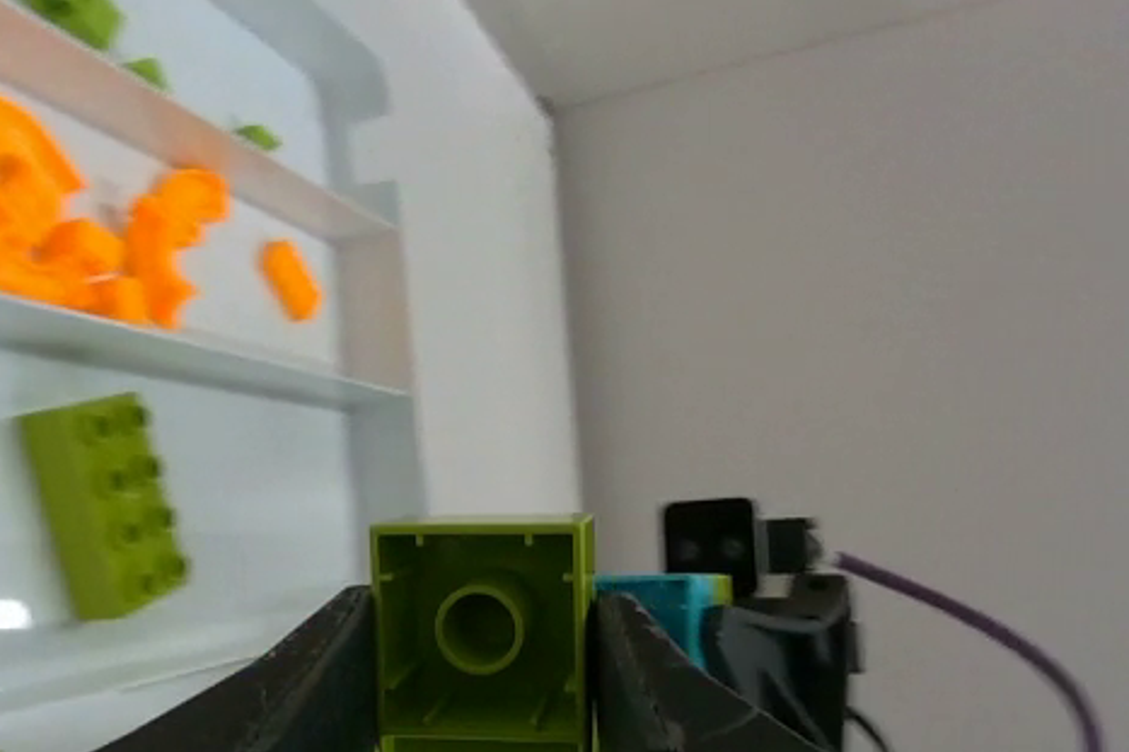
If depth is the z coordinate along the optical axis, pointing away from the lens, is the depth of the long lime-green plastic brick near (x=482, y=600) higher than that of the lime green brick near (x=95, y=467)?
No.
Suppose someone stood far beyond both objects, looking straight back toward the camera. Which would be nearer to them, the lime green brick near (x=95, y=467) or the long lime-green plastic brick near (x=482, y=600)?
The lime green brick.
If this image had been mistakenly mirrored left-to-right, on which side of the lime green brick near (x=95, y=467) would the small square teal-blue plastic brick near (x=675, y=600) appear, left or right?
Left.
If you average the pixel positions of the lime green brick near (x=95, y=467) and the long lime-green plastic brick near (x=482, y=600), is the result to the right or left of the lime green brick near (x=95, y=467)?
Right.
